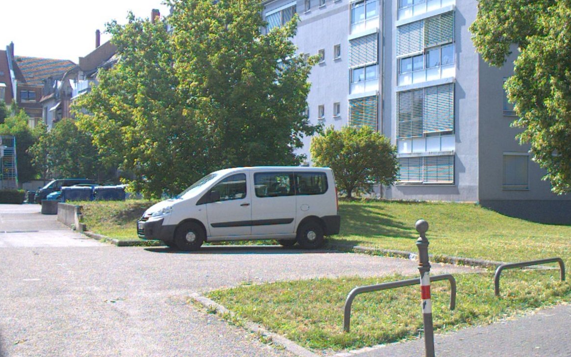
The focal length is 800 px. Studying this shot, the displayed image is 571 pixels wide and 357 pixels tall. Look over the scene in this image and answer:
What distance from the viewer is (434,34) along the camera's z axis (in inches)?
1466

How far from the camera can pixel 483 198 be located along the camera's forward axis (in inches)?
1331

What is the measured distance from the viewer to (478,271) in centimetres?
1137

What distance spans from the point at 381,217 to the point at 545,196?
12.0m

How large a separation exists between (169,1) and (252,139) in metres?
5.60

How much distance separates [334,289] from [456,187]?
26.3 m

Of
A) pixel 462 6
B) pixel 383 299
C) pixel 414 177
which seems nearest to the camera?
pixel 383 299

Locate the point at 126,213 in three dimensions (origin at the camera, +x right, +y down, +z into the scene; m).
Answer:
(-5.32, 1.10, 26.95)

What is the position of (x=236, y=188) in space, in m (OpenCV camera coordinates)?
(-1.23, 0.25, 20.18)

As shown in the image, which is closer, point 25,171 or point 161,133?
point 161,133

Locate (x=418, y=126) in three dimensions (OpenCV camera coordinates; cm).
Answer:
(631, -234, 3750)

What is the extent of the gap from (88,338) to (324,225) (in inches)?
492

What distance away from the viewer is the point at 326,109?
4514 centimetres

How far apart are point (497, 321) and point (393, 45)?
106 ft

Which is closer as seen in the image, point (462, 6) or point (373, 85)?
point (462, 6)

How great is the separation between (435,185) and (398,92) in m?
5.23

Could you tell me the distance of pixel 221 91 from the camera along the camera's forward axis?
1077 inches

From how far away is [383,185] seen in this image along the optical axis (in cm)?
4000

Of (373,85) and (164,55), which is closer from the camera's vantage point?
(164,55)

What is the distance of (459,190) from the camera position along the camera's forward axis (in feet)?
115

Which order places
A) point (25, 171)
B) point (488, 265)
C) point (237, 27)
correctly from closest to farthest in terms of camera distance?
1. point (488, 265)
2. point (237, 27)
3. point (25, 171)

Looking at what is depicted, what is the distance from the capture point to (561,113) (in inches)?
684

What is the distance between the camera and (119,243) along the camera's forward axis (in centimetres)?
2004
